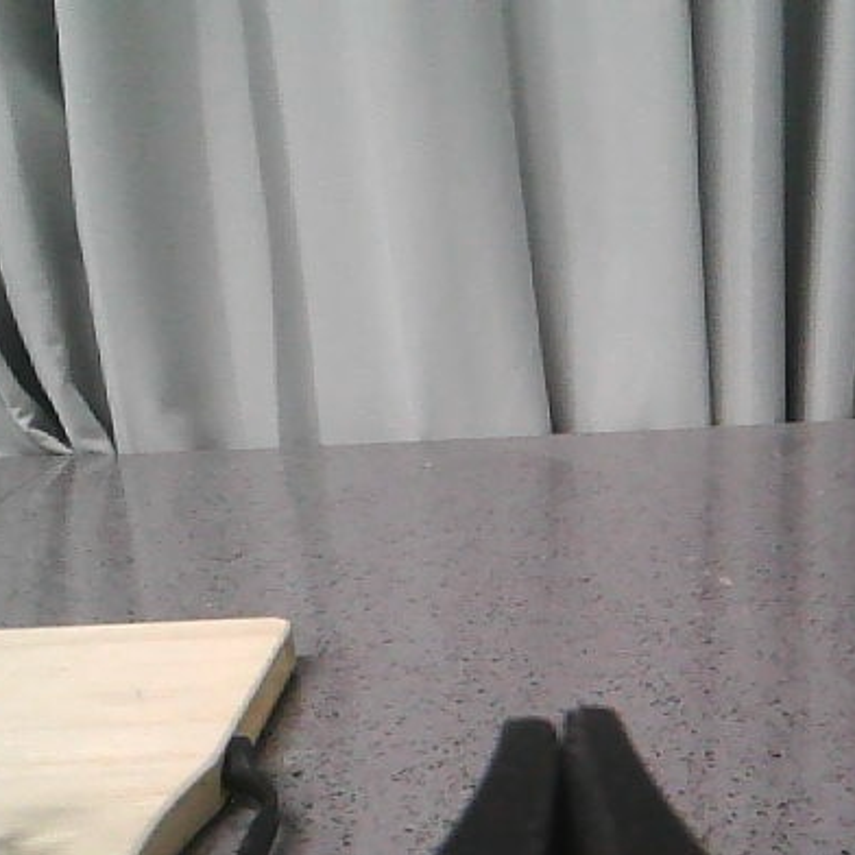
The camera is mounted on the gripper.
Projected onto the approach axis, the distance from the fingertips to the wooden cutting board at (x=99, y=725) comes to 18.9cm.
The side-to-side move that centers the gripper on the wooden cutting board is 14.3cm left.
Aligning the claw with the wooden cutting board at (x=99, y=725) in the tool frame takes 14.3cm left and 11.0cm down.
